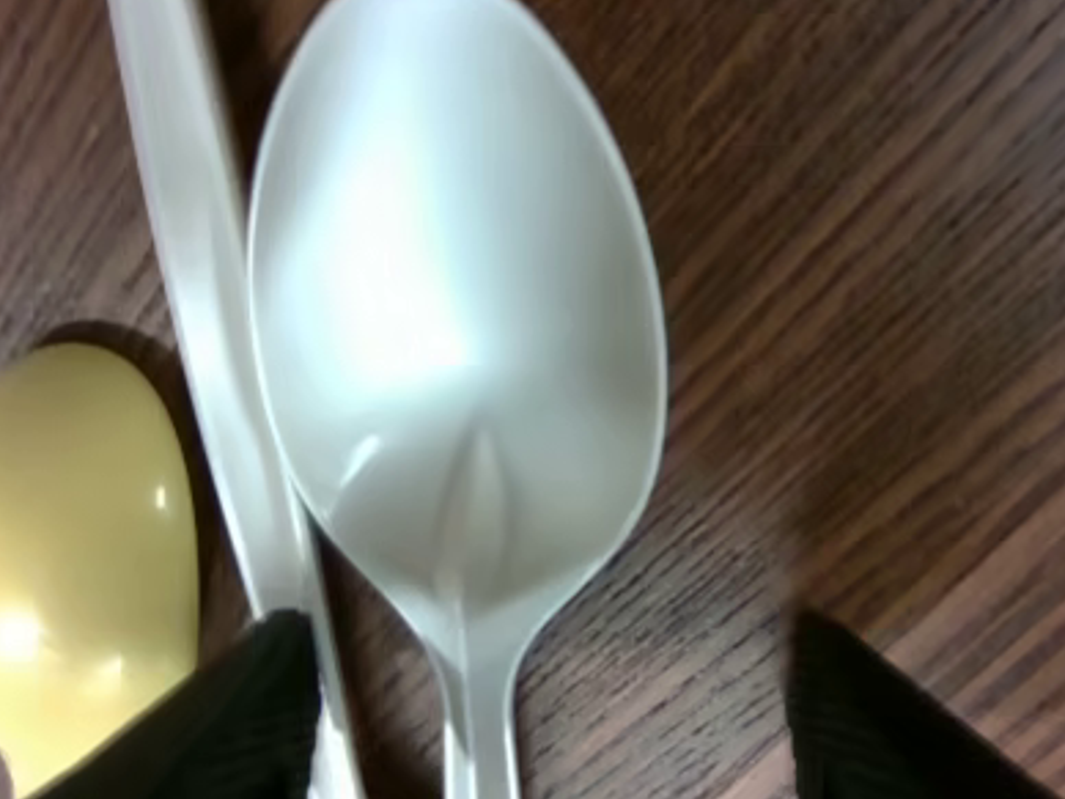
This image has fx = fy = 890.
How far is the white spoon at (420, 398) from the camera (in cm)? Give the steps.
True size ≈ 4.0 cm
Edges: (275, 427), (662, 350)
Size in the image = √((662 - 275)² + (427 - 350)²) = 395 px
Distance = focal length · true size / size in the image = 890 · 4.0 / 395 = 9.0 cm
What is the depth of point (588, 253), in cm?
8.3
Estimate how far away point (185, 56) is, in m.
0.082
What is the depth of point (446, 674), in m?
0.098
